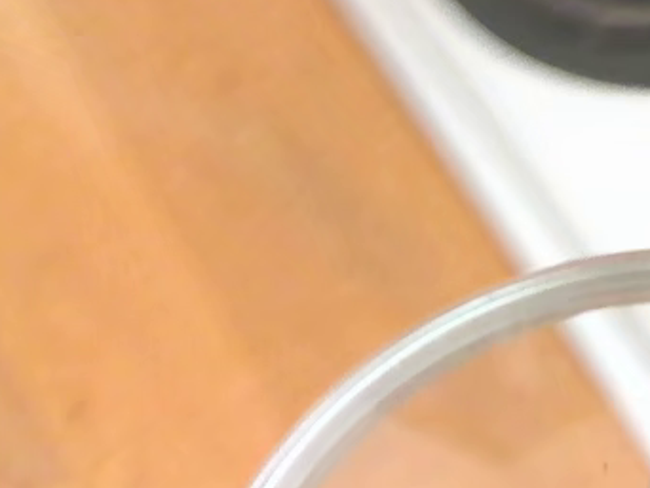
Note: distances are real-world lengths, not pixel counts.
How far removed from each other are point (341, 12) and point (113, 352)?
0.169 m

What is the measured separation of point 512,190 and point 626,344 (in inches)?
2.93

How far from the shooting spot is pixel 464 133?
442mm

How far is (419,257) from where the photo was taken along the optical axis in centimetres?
41.3

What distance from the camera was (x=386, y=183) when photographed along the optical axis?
16.86 inches

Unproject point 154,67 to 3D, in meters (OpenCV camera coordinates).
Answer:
(-0.065, -0.068, 0.453)

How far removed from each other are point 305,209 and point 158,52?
0.298 ft

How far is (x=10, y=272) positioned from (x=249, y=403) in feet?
0.318

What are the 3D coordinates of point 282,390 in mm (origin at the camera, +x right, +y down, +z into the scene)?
(-14, 50, 389)

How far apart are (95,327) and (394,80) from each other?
0.150 metres

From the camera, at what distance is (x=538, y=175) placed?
1.423ft

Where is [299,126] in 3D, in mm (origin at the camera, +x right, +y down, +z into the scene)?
(-10, -45, 440)

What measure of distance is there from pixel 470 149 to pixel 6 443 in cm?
19.6

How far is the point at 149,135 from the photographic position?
438mm

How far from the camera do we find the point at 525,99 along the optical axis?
0.450 metres

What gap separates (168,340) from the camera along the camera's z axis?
0.398 meters

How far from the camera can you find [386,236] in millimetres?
417

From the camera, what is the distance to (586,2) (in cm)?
47.0
